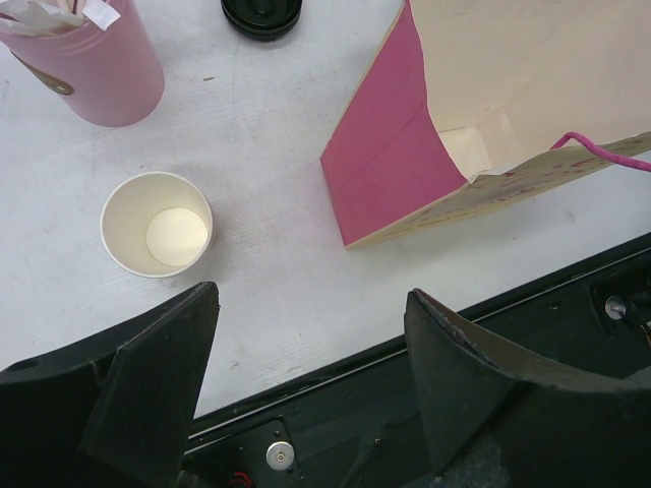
Does the right side of the frame lie nearer to the paper bag located at column 473, row 86 than the left side does? Format: JSON Answer: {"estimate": "yes"}
Judging by the camera image, is 'the gripper is not to the left of the black lid' false or true? Format: JSON Answer: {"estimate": "true"}
When laying out callouts, which side of the black lid, right or left, is farther from the gripper? Format: JSON Answer: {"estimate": "left"}
